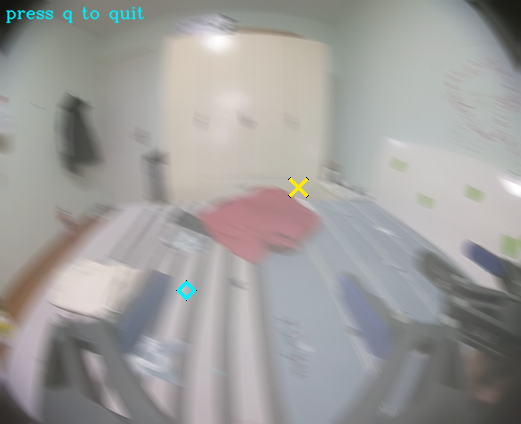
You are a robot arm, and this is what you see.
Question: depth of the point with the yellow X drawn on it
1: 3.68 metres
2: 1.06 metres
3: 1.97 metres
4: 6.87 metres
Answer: 3: 1.97 metres

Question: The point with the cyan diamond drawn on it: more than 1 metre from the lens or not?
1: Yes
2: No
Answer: 2: No

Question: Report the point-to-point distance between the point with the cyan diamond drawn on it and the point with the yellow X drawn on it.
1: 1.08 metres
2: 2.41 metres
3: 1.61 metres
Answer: 3: 1.61 metres

